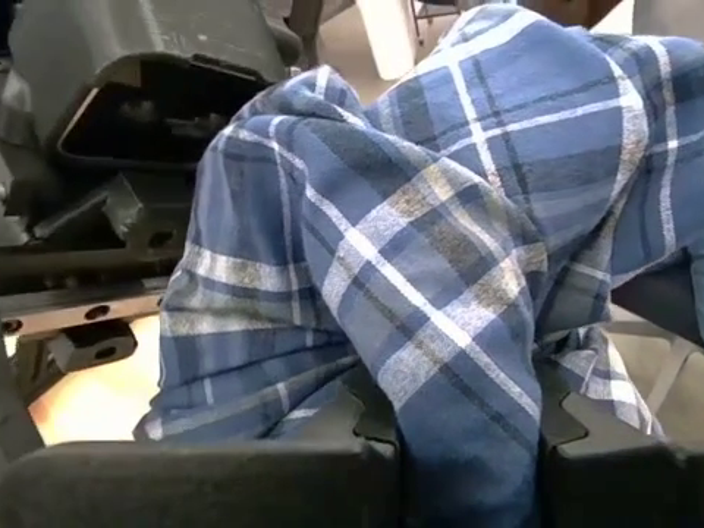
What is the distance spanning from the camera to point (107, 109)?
114 millimetres

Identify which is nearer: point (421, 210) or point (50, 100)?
point (421, 210)

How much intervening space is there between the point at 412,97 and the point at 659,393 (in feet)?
4.08

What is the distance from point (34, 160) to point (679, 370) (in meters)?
1.30

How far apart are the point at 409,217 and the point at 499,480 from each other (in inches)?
1.52

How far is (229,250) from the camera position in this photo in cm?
8.7

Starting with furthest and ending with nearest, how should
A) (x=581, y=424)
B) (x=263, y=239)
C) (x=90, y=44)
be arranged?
(x=90, y=44)
(x=263, y=239)
(x=581, y=424)

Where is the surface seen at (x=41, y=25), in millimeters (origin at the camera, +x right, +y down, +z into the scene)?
(-74, -57, 121)

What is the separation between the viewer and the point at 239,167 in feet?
0.28

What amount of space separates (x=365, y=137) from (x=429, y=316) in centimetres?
2.9

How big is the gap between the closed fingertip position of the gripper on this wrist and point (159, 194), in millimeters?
88

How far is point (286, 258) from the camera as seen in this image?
0.09m

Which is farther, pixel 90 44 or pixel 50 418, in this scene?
pixel 50 418

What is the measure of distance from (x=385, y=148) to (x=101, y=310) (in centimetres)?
10.4

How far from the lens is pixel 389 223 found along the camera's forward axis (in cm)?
7.2

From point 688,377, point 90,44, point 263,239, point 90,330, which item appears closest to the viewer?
point 263,239

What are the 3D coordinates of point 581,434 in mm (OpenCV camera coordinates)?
(29, 22, 58)

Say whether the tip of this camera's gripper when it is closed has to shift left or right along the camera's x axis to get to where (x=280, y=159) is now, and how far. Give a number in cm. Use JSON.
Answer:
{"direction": "left", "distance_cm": 3.3}

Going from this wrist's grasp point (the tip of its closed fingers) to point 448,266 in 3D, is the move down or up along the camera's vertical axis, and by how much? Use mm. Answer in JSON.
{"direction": "up", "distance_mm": 20}

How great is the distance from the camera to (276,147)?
0.08 meters

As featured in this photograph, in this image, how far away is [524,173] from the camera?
0.255ft

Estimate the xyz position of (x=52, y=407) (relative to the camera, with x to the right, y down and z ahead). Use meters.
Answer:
(-0.332, 0.160, 0.558)

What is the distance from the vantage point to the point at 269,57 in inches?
5.01

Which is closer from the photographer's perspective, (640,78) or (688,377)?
(640,78)

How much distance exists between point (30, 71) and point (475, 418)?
0.14 meters

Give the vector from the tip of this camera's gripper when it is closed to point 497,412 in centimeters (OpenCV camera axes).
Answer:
(-0.2, 0.0, -4.7)

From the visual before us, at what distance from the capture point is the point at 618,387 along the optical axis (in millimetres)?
95
